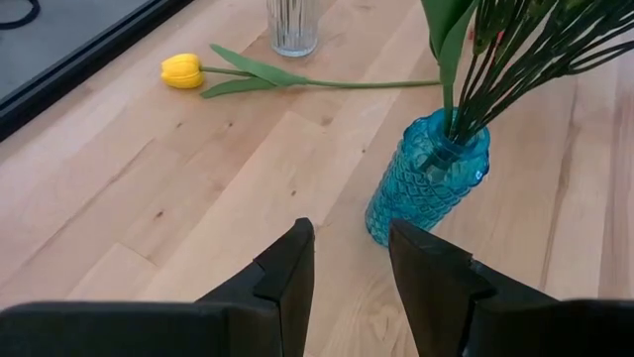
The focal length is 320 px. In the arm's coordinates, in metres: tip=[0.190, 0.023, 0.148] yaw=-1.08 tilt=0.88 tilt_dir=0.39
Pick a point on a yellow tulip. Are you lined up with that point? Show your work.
Yellow tulip: at (183, 70)
Spot straight below the gripper: (309, 311)
Offset right in the image: about -0.138 m
Offset up in the image: about 0.232 m
Image right, in the arm's axes = (cos(yaw), sin(yaw)) = (cos(-1.08), sin(-1.08)) = (0.471, -0.882)
Image up, in the arm's axes = (-sin(yaw), cos(yaw)) = (0.882, 0.471)
Move = offset right * image right + offset up * image up = -0.138 * (0.471, -0.882) + 0.232 * (0.882, 0.471) = (0.140, 0.231) m
Goal = tip + move = (0.190, 0.023) + (0.140, 0.231) = (0.330, 0.254) m
Length of the move = sqrt(0.140^2 + 0.231^2) = 0.270 m
Lined up (within 0.02 m)? 0.270 >= 0.02, so no
